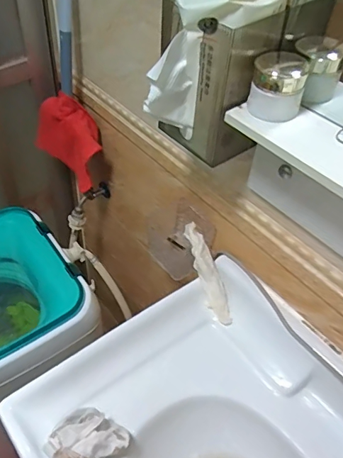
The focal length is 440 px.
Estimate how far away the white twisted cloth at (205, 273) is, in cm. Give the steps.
Edges: (189, 222), (227, 325)
Real size ≈ 19.9 cm
Size in the image = √((227 - 189)² + (325 - 222)²) = 110 px
Distance from the camera = focal length · real size / size in the image = 440 · 19.9 / 110 = 79.6 cm
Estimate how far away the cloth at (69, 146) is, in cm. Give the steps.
Edges: (60, 91), (83, 192)
Real size ≈ 25.6 cm
Size in the image = √((83 - 60)² + (192 - 91)²) = 104 px
Distance from the camera = focal length · real size / size in the image = 440 · 25.6 / 104 = 108.3 cm
